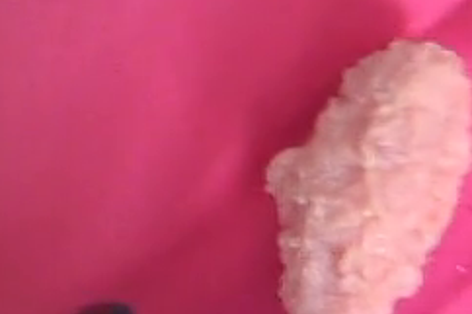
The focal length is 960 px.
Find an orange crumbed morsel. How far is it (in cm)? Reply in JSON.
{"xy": [375, 190], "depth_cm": 21.4}
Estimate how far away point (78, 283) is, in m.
0.24
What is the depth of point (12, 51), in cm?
24.5
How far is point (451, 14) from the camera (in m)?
0.24
